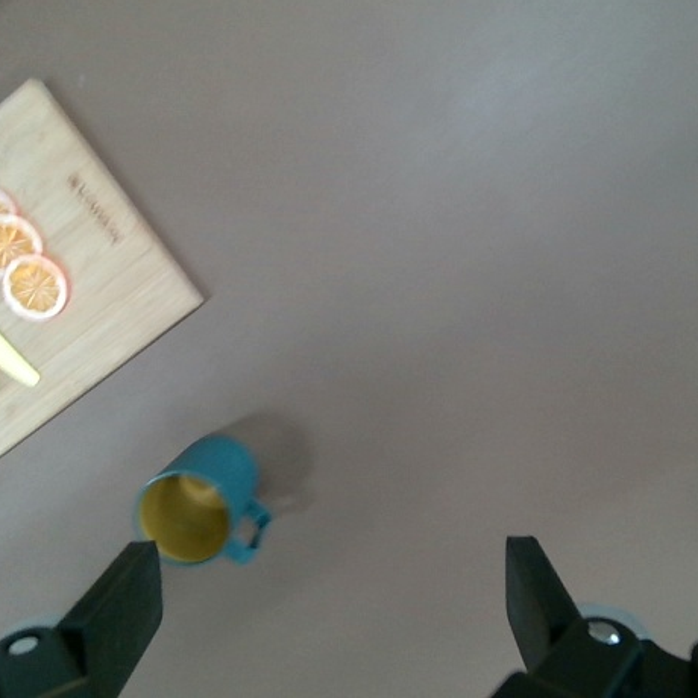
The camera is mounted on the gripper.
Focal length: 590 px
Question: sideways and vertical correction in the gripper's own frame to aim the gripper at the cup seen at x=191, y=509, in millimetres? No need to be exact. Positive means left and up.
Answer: 153, -143

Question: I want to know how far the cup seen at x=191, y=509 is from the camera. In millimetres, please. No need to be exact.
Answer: 541

